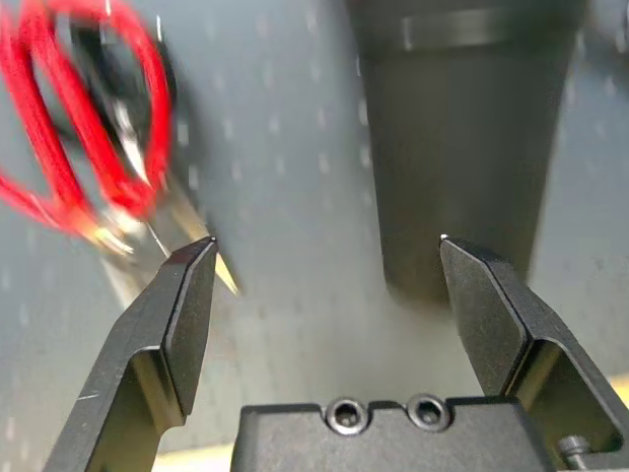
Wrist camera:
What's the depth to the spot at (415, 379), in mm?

297 millimeters.

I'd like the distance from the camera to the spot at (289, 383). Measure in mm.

275 millimeters.

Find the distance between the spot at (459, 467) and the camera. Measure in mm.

57 millimeters.

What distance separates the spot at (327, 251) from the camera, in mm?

242 millimeters.

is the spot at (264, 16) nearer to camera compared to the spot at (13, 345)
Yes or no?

Yes.

